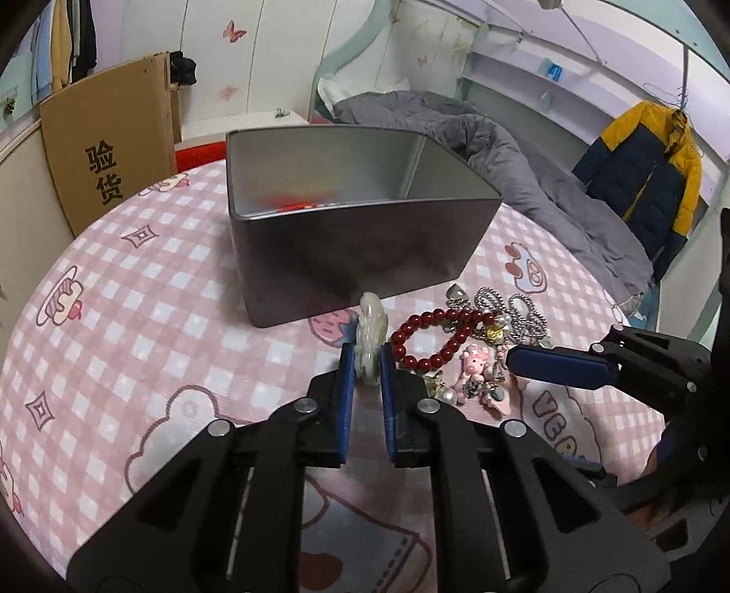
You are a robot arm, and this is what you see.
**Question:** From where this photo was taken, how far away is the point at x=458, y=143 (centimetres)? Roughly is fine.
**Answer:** Approximately 104 cm.

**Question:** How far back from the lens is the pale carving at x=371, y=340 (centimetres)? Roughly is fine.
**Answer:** Approximately 12 cm.

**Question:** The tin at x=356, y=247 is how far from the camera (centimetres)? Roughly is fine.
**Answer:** Approximately 12 cm.

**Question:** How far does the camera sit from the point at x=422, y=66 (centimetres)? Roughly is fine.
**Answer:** Approximately 149 cm.

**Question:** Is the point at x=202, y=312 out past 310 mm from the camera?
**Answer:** No.

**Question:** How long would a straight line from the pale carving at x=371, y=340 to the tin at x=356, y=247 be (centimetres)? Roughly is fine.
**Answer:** Approximately 4 cm.

